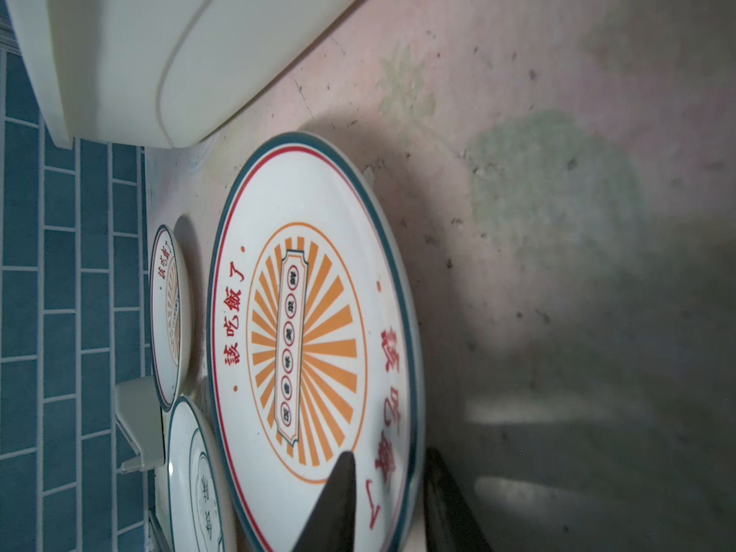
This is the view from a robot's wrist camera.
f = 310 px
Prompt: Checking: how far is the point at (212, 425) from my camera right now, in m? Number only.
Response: 0.260

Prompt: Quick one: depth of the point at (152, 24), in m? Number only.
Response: 0.121

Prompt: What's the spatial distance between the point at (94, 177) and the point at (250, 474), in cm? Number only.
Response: 62.6

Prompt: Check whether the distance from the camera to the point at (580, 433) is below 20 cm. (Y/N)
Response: Y

